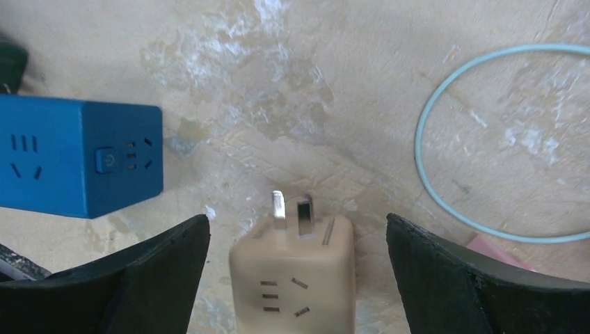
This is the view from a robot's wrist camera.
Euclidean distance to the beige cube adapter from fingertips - 2.3 centimeters
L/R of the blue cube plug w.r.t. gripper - left
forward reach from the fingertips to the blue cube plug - 1.6 centimeters
